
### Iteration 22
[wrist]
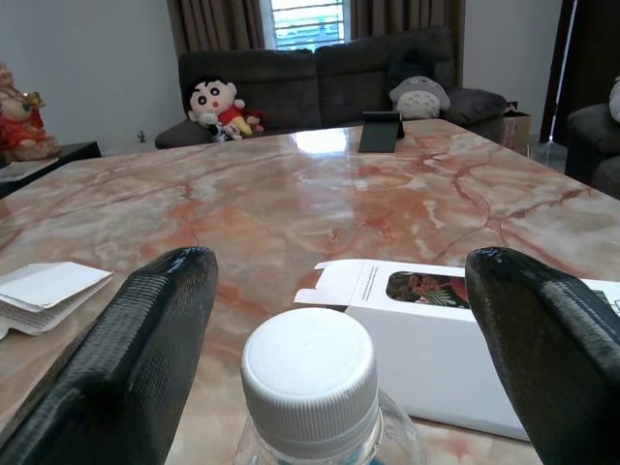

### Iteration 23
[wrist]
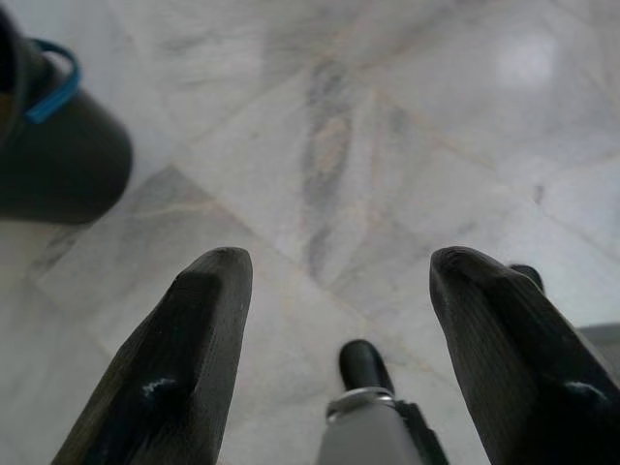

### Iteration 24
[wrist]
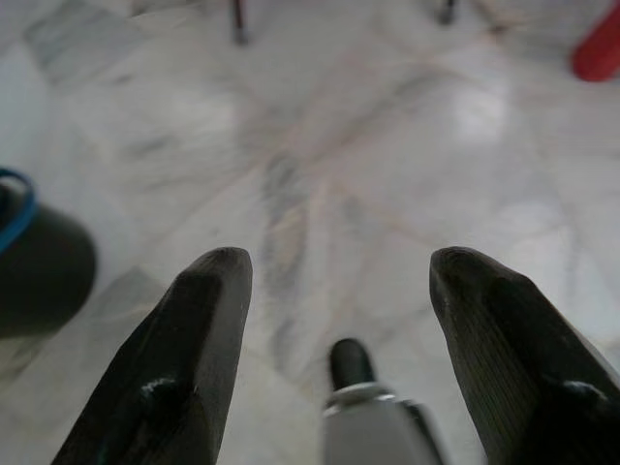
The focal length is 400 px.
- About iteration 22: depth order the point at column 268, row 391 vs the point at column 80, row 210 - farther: the point at column 80, row 210
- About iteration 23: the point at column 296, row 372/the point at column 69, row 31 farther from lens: the point at column 69, row 31
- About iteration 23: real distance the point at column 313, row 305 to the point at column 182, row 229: 274mm
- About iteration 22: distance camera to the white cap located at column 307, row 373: 84mm
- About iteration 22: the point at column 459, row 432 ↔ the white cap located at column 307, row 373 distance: 170mm
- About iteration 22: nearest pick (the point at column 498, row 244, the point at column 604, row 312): the point at column 604, row 312
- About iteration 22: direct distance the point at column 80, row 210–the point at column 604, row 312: 671mm
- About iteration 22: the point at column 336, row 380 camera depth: 82mm
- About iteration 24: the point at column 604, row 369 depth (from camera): 57mm
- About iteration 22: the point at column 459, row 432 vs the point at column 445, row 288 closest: the point at column 459, row 432
